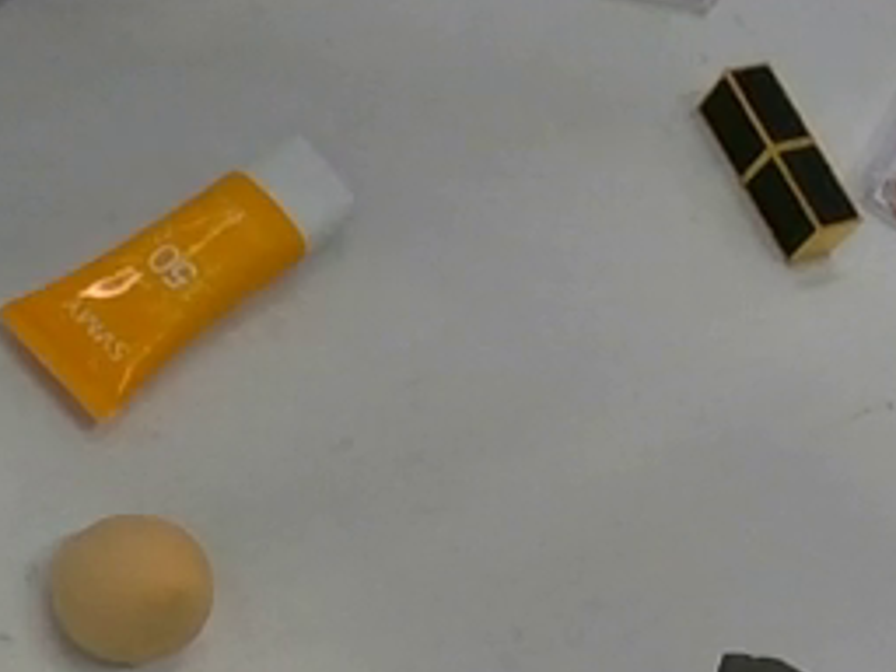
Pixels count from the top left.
how wide would u say the beige egg-shaped sponge seen at [134, 582] is
(Unit: mm)
=> I'd estimate 43mm.
what is distance of the orange tube to the camera
(Unit: mm)
=> About 401mm from the camera.
Judging from the image, how far is the orange tube seen at [141, 302] from the beige egg-shaped sponge seen at [134, 582] in mm?
=> Approximately 98mm.
